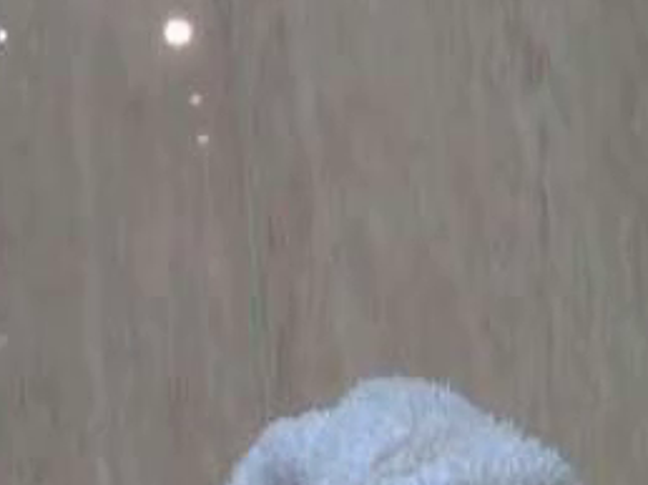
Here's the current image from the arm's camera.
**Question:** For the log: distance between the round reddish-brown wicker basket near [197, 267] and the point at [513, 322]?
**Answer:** Not in view.

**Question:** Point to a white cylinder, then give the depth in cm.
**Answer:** Not in frame.

**Question:** What's the z-distance of the point at [280, 18] from the camera?
**Answer:** 26.1 centimeters.

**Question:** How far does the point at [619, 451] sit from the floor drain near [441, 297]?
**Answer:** No floor drain visible.

